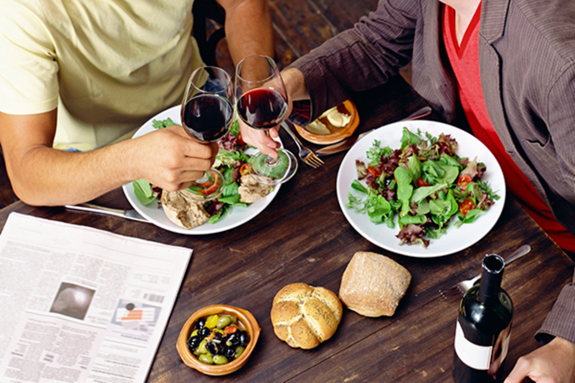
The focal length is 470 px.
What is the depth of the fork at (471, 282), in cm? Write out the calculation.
Edges: (442, 297), (531, 248)
True size across the view ≈ 25.0 cm
Apparent size = √((531 − 442)² + (297 − 248)²) = 102 px
Depth = focal length × true size ÷ apparent size = 470 × 25.0 ÷ 102 = 115.2 cm
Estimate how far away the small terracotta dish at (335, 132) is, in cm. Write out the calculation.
Edges: (301, 137), (357, 111)
True size across the view ≈ 19.5 cm
Apparent size = √((357 − 301)² + (137 − 111)²) = 62 px
Depth = focal length × true size ÷ apparent size = 470 × 19.5 ÷ 62 = 147.8 cm
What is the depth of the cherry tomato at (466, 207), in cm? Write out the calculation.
Edges: (459, 212), (472, 201)
True size across the view ≈ 4.4 cm
Apparent size = √((472 − 459)² + (212 − 201)²) = 17 px
Depth = focal length × true size ÷ apparent size = 470 × 4.4 ÷ 17 = 121.6 cm
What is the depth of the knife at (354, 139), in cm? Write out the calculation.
Edges: (317, 155), (431, 109)
True size across the view ≈ 38.0 cm
Apparent size = √((431 − 317)² + (155 − 109)²) = 123 px
Depth = focal length × true size ÷ apparent size = 470 × 38.0 ÷ 123 = 145.2 cm
